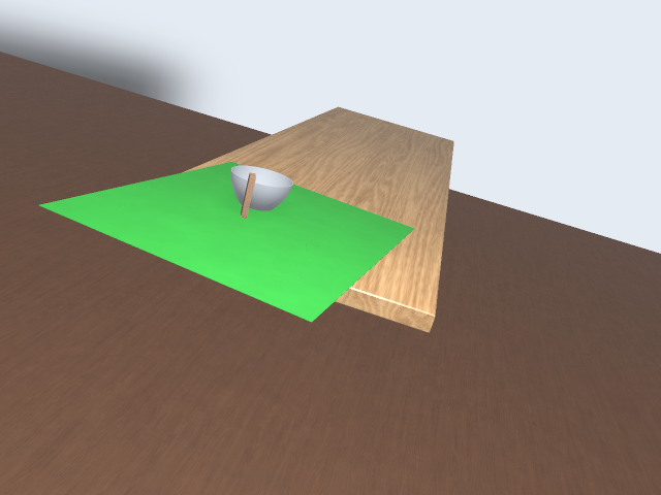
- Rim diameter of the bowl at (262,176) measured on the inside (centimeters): 10.8
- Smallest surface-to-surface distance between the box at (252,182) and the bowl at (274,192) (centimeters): 0.9
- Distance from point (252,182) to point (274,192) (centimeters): 5.8
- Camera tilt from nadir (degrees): 70
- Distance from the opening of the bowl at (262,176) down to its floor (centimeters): 4.8
